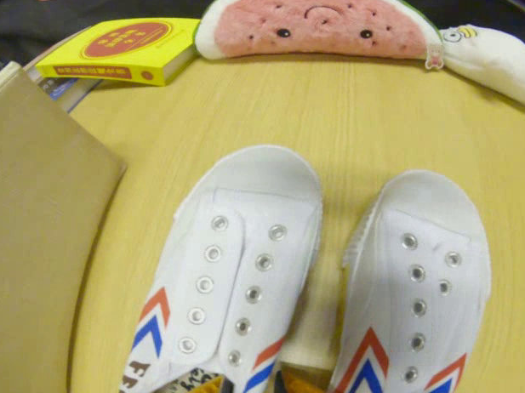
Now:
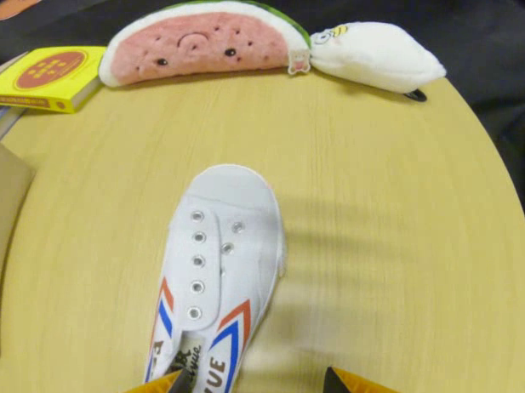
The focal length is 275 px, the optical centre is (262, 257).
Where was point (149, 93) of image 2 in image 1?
[261, 69]
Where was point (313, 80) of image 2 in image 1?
[447, 79]
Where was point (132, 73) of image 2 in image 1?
[243, 42]
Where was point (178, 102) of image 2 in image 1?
[308, 82]
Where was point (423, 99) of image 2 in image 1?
out of view
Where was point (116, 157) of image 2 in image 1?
[242, 142]
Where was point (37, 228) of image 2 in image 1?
[124, 229]
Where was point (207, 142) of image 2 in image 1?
[366, 135]
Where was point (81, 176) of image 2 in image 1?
[190, 162]
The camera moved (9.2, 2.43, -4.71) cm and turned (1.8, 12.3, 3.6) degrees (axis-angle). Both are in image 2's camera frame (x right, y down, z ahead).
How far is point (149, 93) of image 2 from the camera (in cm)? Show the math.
Same point in image 1: (261, 69)
Lens distortion: too large to triangulate
Depth by eye ~ 29.2 cm
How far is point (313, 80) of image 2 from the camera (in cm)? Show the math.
Same point in image 1: (447, 79)
Lens distortion: too large to triangulate
Depth by eye ~ 29.6 cm
